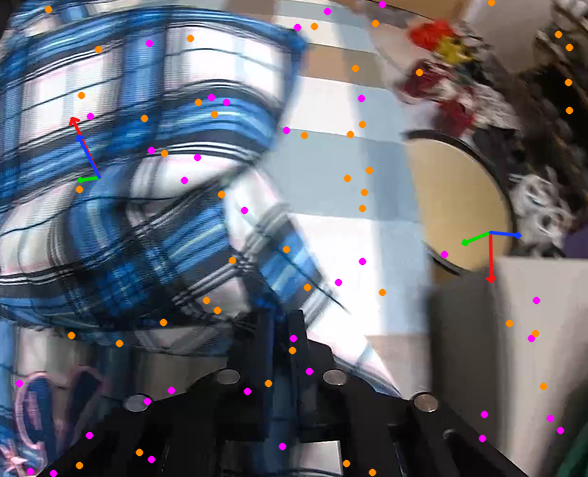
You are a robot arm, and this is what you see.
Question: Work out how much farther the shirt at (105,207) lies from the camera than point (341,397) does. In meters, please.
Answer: Around 0.042 meters

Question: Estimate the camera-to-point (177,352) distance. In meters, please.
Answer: Around 0.111 meters

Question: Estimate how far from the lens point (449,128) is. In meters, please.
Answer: Around 0.805 meters

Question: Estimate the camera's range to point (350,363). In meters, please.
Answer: Around 0.115 meters

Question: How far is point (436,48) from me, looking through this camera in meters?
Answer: Around 1.029 meters

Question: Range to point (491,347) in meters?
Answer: Around 0.088 meters

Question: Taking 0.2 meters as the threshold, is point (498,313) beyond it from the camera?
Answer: No

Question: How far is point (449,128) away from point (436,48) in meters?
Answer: Around 0.584 meters

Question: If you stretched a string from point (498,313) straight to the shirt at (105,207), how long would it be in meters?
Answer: Around 0.164 meters

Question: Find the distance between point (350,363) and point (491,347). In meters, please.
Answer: Around 0.059 meters

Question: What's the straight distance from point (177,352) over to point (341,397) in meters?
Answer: Around 0.077 meters

